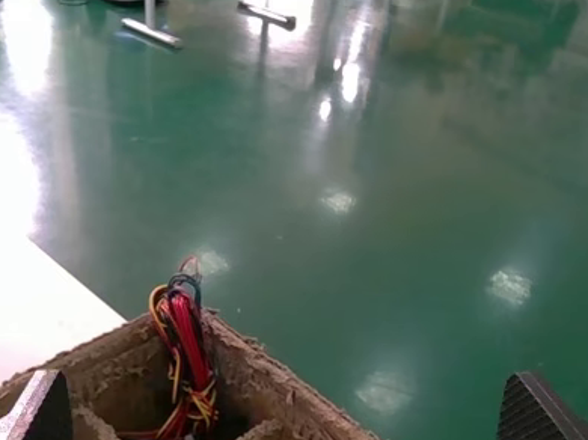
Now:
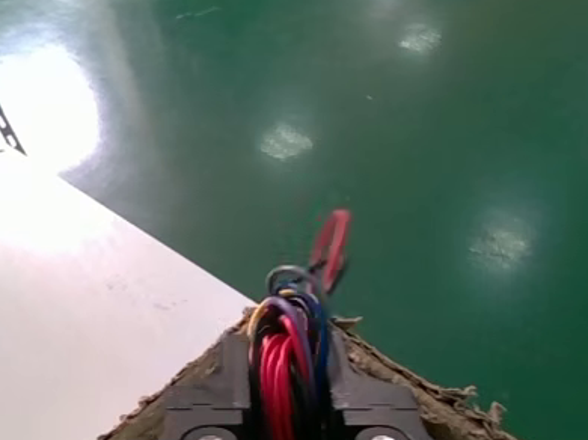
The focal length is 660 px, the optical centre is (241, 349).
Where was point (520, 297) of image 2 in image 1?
[373, 414]
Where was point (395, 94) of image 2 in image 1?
[302, 238]
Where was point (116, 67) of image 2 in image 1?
[71, 166]
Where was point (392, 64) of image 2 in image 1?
[309, 214]
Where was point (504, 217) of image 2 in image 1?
[370, 350]
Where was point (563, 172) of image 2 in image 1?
[420, 324]
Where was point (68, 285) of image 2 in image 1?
[27, 317]
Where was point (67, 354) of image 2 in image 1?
[19, 363]
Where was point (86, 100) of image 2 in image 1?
[39, 188]
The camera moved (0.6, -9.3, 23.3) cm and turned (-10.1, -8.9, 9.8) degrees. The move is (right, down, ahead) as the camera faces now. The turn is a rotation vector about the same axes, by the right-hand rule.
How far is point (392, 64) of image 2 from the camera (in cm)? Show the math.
Match in image 1: (309, 214)
Lens distortion: small
Corrected for the turn = (309, 214) rotated by (10.1, 8.9, -9.8) degrees = (385, 62)
Disparity in x = 385 - 392 = -7 px, too small to triangulate
Estimated depth ≈ 190.2 cm
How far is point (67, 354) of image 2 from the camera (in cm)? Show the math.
Match in image 1: (19, 363)
Lens distortion: small
Corrected for the turn = (19, 363) rotated by (10.1, 8.9, -9.8) degrees = (122, 276)
Disparity in y = 276 - 354 = -78 px
Pixels from centre = 276 - 349 = -73 px
Depth = (focal length * move down - pixels from centre * move ahead) / disparity = (660 * (-9.3) - (-73) * 23.3) / (-78) = (-6138 - (-1700.9)) / (-78) = -4437.1 / (-78) = 56.9 cm
